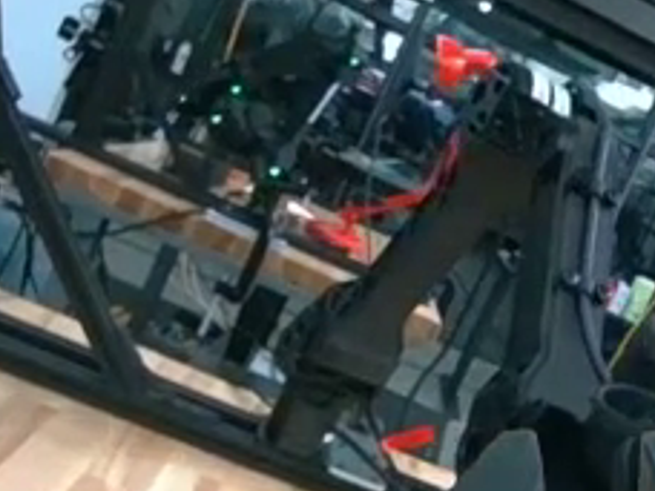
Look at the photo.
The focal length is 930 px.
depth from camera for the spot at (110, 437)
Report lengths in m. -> 0.739 m
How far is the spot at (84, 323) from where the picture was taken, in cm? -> 79.2 cm
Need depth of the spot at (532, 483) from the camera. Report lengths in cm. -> 8.5 cm
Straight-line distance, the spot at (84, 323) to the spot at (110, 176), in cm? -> 103.6 cm
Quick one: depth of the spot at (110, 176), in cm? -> 179.5 cm
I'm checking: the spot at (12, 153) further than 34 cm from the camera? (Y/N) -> Y
